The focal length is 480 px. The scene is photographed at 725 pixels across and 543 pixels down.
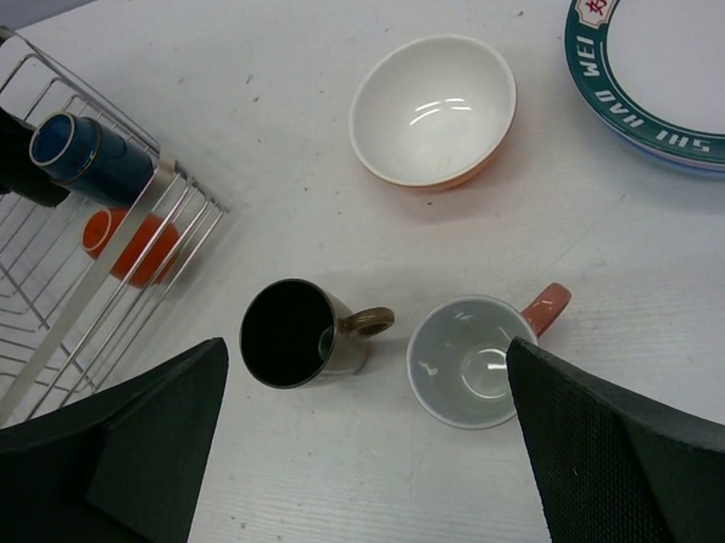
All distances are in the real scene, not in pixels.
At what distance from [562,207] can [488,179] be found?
57 mm

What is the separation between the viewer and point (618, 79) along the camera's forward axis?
0.303 meters

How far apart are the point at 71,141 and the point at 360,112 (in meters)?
0.233

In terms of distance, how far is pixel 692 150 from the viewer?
0.878 ft

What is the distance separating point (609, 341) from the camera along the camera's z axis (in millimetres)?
299

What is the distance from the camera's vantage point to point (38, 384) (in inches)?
18.53

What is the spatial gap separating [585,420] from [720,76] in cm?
30.6

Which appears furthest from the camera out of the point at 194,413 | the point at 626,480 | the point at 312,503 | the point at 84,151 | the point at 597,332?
the point at 84,151

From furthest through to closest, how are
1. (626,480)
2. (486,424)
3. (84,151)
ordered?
(84,151) → (486,424) → (626,480)

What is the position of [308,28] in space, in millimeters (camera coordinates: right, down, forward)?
(-52, -234, 464)

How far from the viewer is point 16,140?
41.6 centimetres

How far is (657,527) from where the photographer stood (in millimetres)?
70

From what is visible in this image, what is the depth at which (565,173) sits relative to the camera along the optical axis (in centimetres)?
33.7

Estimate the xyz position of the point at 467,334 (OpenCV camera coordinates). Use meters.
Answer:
(0.064, 0.038, 0.291)

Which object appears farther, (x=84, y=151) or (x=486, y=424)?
(x=84, y=151)

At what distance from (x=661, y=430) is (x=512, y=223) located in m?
0.279

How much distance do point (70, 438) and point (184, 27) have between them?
0.566m

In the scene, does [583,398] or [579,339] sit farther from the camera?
[579,339]

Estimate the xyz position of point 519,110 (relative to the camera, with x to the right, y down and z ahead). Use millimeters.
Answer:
(119, -122, 363)

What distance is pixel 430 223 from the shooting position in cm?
36.4

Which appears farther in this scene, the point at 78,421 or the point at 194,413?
the point at 194,413

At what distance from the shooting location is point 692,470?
0.203 feet

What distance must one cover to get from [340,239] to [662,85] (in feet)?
0.800
